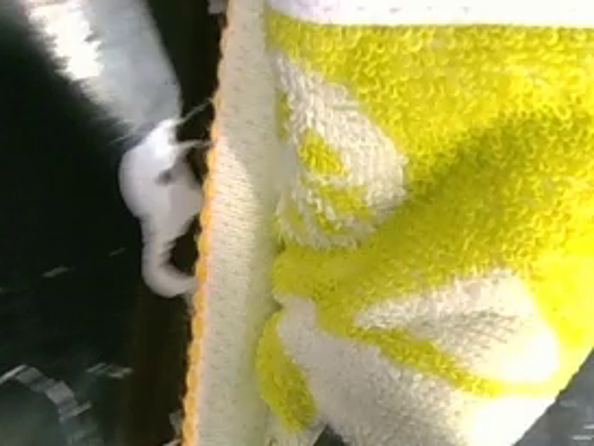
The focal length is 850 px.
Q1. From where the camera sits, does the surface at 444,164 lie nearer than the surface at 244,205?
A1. yes

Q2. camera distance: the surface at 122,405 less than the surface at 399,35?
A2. no

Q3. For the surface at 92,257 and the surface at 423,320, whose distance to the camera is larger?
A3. the surface at 92,257

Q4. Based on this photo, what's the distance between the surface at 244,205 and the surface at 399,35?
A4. 0.039 meters

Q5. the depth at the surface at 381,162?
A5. 0.104 meters

